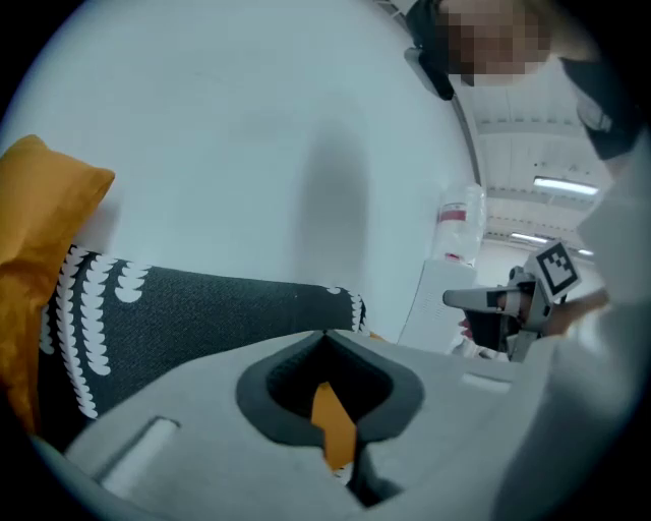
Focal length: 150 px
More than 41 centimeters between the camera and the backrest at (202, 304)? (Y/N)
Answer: N
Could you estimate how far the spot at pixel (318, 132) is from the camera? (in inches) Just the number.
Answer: 11.5
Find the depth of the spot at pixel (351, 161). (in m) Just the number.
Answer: 0.359
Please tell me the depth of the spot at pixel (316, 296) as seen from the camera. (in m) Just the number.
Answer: 0.324
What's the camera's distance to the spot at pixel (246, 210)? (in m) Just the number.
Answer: 0.252
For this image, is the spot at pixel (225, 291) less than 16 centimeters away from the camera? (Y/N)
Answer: N
